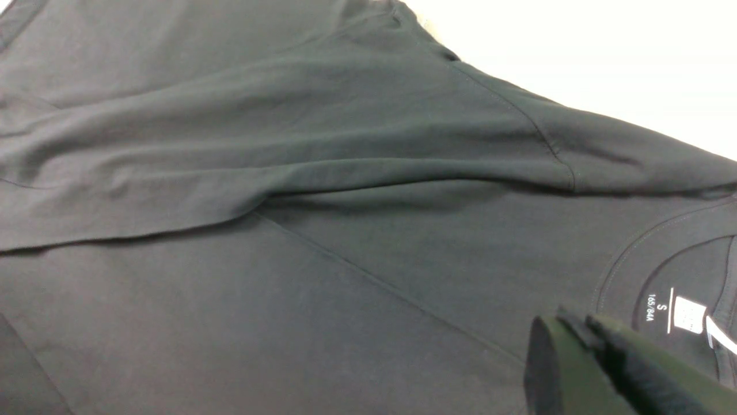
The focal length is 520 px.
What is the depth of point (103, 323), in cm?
35.5
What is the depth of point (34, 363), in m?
0.345
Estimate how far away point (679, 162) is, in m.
0.377
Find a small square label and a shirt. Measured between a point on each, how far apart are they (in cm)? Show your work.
Small square label: pixel (690, 316), depth ≈ 32.7 cm
Shirt: pixel (323, 287), depth ≈ 35.5 cm
Offset across the image ≈ 23.2 cm
Depth offset = 35.5 − 32.7 = 2.8 cm
Total distance = √(offset across the image² + depth offset²) = √(23.2² + 2.8²) = 23.4 cm
